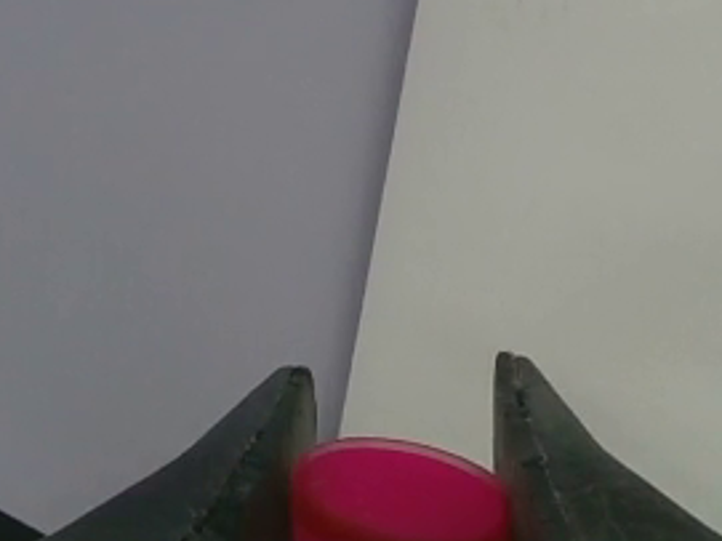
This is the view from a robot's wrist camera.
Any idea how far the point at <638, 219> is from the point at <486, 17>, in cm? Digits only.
22.4
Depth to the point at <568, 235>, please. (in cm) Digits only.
54.9
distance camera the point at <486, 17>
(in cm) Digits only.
66.4
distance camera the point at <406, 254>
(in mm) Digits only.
732
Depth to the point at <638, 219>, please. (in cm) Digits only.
49.4
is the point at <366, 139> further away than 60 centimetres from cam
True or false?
true
